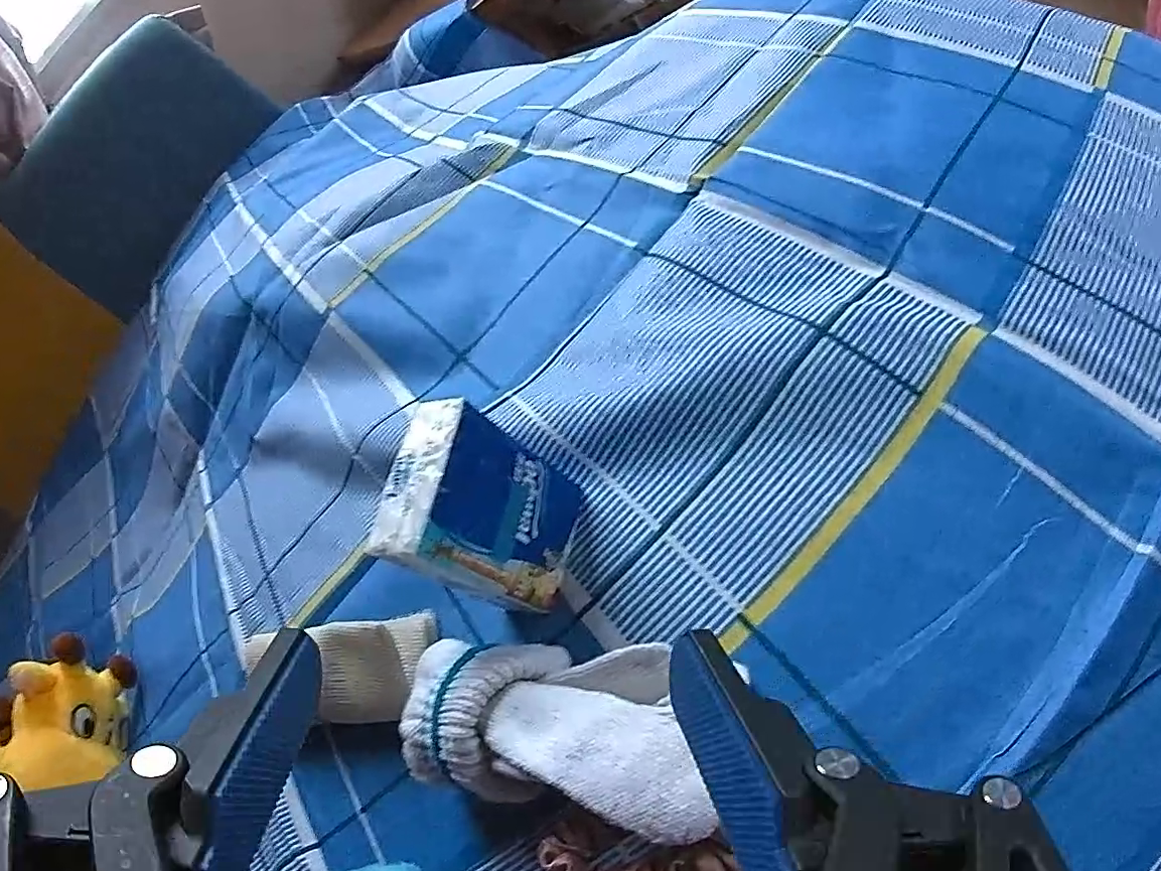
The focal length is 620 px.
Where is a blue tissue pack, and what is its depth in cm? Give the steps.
Pixel: (478, 523)
Opposite edges: (455, 588), (506, 433)
Size in the image = sqrt((506 - 455)**2 + (588 - 433)**2) = 163 px
Actual size ~ 5.2 cm
Distance from the camera = focal length * actual size / size in the image = 620 * 5.2 / 163 = 19.8 cm
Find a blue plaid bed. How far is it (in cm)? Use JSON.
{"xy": [962, 219], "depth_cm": 17.5}
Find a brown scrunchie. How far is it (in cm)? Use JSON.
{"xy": [639, 865], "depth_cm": 14.7}
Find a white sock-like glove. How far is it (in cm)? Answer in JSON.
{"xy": [569, 734], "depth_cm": 14.7}
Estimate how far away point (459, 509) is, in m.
0.186
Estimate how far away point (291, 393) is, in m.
0.392
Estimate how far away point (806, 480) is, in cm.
18.4
